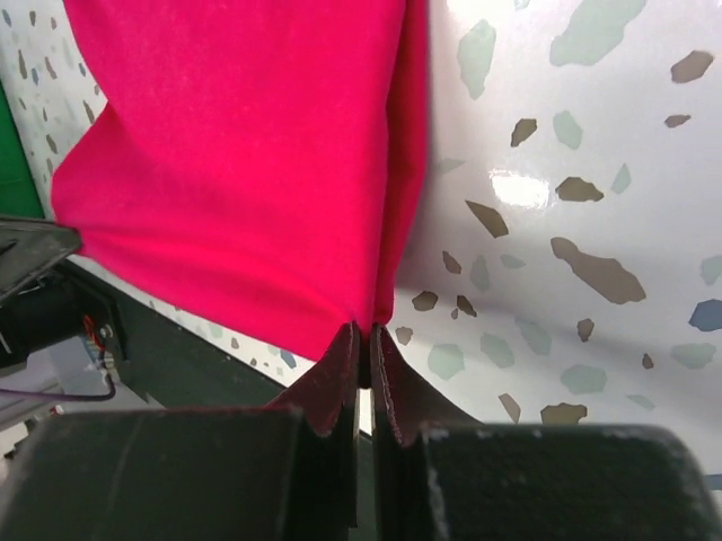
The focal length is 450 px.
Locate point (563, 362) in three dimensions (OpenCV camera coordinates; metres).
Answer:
(0.068, 0.030, 0.156)

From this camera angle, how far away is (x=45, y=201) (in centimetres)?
47.6

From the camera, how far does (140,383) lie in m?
0.47

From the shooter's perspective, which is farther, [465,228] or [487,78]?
[465,228]

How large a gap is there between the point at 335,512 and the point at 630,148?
11.9 cm

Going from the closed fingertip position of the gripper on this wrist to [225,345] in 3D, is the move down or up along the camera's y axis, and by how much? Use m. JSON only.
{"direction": "down", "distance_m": 0.031}

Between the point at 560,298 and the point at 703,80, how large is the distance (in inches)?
2.80

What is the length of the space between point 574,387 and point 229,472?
0.498 feet

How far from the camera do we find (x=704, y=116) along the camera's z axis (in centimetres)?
10.9

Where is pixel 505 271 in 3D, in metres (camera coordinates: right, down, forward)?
(0.048, -0.002, 0.158)

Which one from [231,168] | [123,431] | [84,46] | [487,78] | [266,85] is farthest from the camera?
[84,46]

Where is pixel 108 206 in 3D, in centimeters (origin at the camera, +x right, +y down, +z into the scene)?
(-16.2, -4.4, 27.3)

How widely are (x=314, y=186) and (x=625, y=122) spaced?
0.376 feet

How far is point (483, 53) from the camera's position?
137 millimetres

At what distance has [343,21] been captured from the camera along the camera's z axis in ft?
0.51

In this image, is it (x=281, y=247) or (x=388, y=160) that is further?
(x=281, y=247)

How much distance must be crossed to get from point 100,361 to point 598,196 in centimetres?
55.9

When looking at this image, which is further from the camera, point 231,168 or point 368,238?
point 231,168

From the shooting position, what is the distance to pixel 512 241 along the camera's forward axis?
6.01 inches

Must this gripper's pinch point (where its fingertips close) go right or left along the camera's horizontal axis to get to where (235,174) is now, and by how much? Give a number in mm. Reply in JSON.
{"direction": "left", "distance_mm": 65}

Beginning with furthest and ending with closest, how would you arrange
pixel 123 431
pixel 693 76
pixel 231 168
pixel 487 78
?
pixel 231 168, pixel 487 78, pixel 693 76, pixel 123 431

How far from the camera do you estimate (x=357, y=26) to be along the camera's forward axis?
0.15 metres

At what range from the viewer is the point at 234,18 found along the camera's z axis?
0.629ft

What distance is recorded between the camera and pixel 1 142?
1.463 feet

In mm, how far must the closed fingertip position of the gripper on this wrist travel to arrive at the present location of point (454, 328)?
48

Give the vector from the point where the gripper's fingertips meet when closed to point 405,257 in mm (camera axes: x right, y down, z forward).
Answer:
(16, -26, 36)

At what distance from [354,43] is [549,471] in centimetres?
15.8
